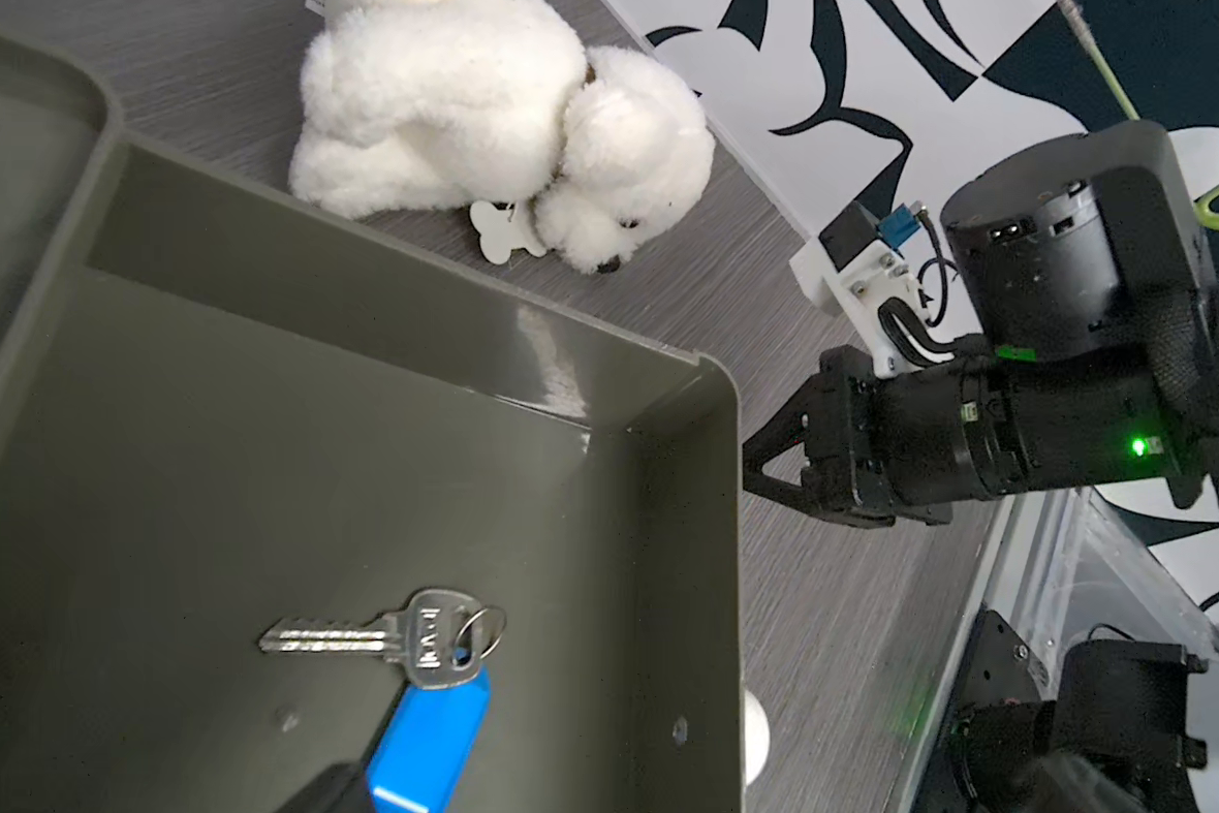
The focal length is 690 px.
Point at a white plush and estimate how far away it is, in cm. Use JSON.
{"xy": [462, 105], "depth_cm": 33.8}
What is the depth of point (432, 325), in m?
0.20
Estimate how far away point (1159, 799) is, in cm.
34.0
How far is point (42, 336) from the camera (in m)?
0.12
